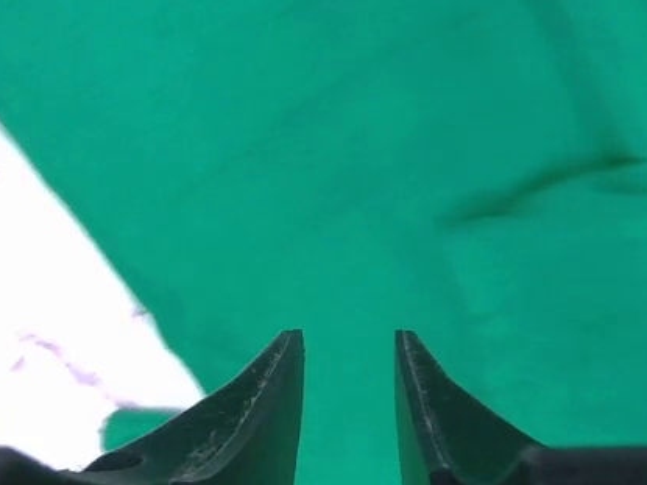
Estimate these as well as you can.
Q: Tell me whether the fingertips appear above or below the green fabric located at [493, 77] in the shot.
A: The fingertips appear below the green fabric located at [493, 77] in the shot.
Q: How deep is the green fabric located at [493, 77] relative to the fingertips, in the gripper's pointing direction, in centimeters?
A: Approx. 10.5 cm.
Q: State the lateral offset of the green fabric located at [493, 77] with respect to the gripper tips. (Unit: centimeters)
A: Just about 4.9 cm right.
